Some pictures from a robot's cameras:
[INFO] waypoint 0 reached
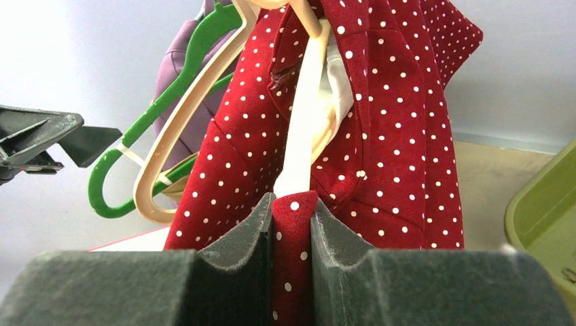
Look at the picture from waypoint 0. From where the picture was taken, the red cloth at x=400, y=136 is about 6.2 in away.
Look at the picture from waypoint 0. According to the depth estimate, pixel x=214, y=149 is 7.6 in from the camera.
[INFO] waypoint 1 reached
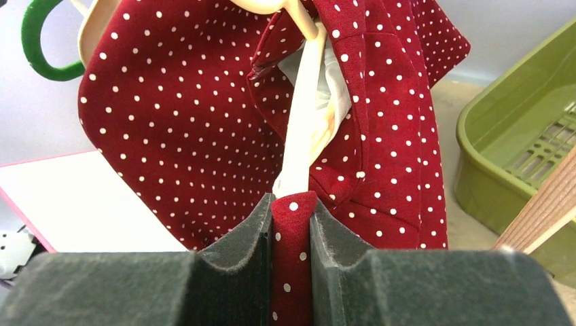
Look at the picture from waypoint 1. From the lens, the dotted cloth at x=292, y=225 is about 4.3 in away.
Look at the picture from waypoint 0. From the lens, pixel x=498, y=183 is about 22.0 in away.
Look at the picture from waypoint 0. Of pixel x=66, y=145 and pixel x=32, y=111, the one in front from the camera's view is pixel x=32, y=111.
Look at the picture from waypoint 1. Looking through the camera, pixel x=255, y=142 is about 9.5 in away.
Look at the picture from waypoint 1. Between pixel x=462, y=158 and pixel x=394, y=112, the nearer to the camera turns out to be pixel x=394, y=112.
